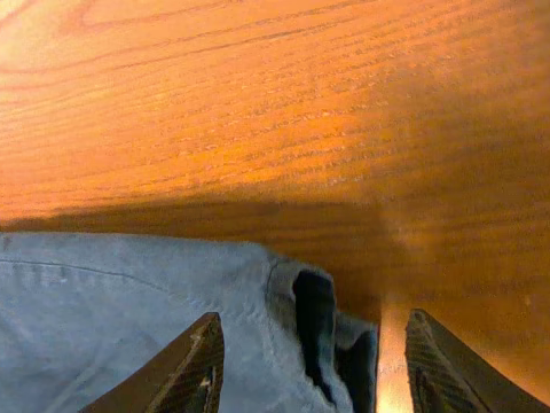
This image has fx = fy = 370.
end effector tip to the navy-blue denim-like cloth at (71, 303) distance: 15.1 centimetres
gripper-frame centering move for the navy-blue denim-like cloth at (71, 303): left: 12.1 centimetres, down: 5.0 centimetres
